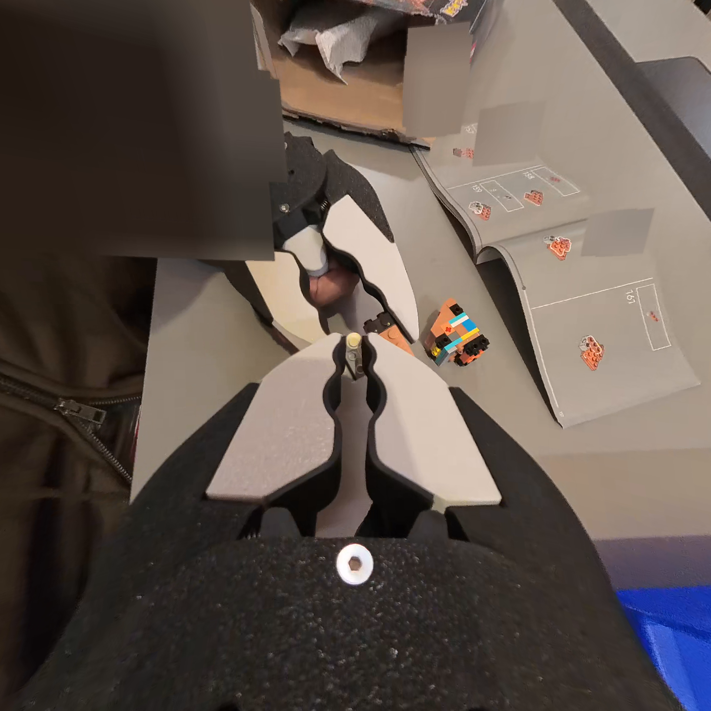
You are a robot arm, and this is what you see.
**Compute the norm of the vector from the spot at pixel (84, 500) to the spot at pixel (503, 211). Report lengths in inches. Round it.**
17 in.

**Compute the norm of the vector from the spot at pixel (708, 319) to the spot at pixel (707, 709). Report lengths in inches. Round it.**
11 in.

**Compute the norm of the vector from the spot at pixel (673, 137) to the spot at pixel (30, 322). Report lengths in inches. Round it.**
26 in.

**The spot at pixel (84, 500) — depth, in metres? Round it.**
0.22 m.

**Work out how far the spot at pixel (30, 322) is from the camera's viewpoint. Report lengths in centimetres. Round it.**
20 cm.

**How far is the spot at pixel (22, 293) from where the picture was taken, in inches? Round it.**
8 in.

